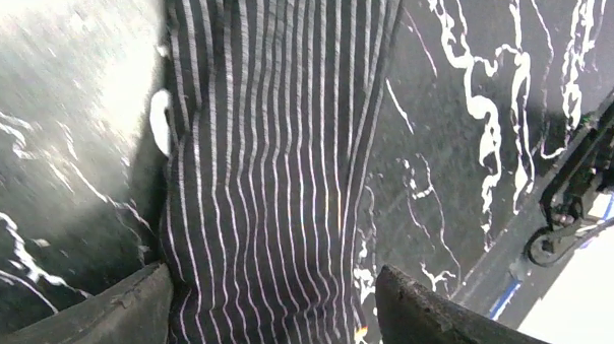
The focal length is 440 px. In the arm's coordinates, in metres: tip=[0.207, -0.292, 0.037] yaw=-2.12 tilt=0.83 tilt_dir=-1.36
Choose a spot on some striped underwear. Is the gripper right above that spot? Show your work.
Striped underwear: pixel (282, 33)
Where the gripper would land: (255, 261)
Gap right in the picture ≈ 0.017 m
Gap up in the picture ≈ 0.076 m
Picture right, in the arm's axes = (cos(yaw), sin(yaw)) = (cos(-2.12), sin(-2.12)) = (-0.522, -0.853)
Picture up, in the arm's axes = (-sin(yaw), cos(yaw)) = (0.853, -0.522)
Move = gap right × picture right + gap up × picture up = 0.017 × (-0.522, -0.853) + 0.076 × (0.853, -0.522) = (0.056, -0.054) m
New position = tip + move = (0.207, -0.292) + (0.056, -0.054) = (0.263, -0.346) m
Distance to move = √(0.056² + (-0.054)²) = 0.078 m
Lined up (within 0.02 m)? 0.078 ≥ 0.02, so no
